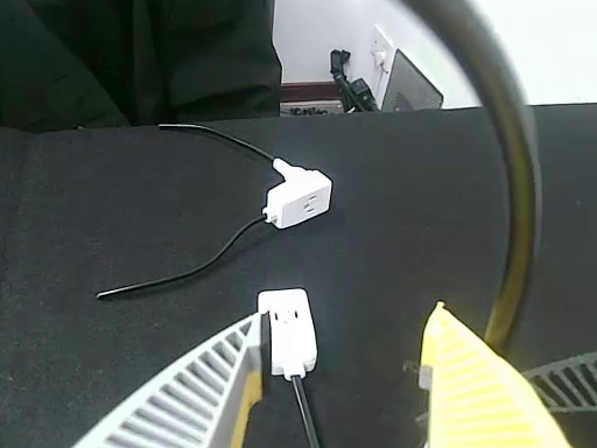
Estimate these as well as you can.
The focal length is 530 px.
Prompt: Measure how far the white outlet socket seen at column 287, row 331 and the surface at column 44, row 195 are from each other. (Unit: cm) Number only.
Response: 19.5

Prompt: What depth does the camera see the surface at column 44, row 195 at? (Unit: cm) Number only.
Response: 36.0

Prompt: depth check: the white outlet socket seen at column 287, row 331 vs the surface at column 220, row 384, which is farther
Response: white outlet socket seen at column 287, row 331

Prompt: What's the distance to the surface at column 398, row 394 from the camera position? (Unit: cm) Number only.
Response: 28.7

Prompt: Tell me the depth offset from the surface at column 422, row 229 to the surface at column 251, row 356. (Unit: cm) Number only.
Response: -26.3

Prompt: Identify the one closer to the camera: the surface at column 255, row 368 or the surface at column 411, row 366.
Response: surface at column 255, row 368

